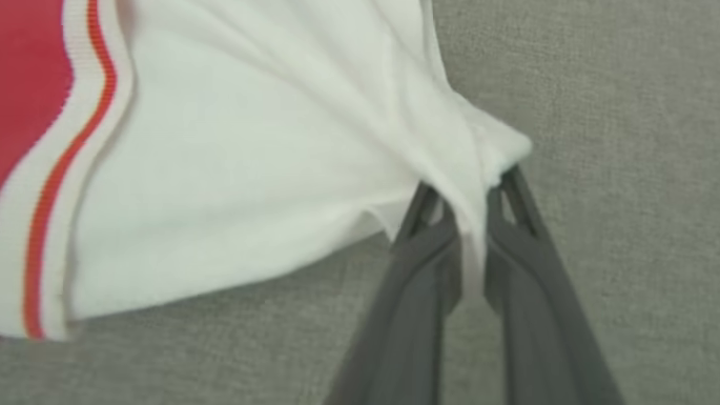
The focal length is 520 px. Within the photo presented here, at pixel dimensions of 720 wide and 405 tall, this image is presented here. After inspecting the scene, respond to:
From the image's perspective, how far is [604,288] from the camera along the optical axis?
172mm

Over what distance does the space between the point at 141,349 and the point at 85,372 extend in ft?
0.05

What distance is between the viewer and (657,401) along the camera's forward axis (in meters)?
0.16

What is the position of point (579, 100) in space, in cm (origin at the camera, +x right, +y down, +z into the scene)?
(8.9, -4.1, 19.5)

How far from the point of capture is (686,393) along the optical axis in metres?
0.16

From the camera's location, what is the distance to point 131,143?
155 millimetres

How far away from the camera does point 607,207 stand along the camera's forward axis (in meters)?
0.18

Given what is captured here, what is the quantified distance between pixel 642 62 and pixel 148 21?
19.2cm

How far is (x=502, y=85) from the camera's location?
0.20 meters

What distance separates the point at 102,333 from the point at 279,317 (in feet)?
0.17

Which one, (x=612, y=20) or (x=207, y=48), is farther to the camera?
(x=612, y=20)

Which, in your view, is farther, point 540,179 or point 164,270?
point 540,179

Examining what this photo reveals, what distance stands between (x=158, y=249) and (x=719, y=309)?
18.3 centimetres

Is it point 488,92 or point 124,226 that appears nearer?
point 124,226

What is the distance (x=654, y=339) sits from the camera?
16.6cm

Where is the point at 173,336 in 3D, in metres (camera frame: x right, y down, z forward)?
(-0.054, 0.039, 0.171)

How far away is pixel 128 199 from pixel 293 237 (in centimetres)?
4.6

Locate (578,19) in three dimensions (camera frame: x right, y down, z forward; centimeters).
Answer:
(9.7, -8.2, 21.0)

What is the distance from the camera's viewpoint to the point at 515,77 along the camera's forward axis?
0.650 ft

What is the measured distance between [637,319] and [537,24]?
12.7 centimetres

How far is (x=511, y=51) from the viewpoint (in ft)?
0.67
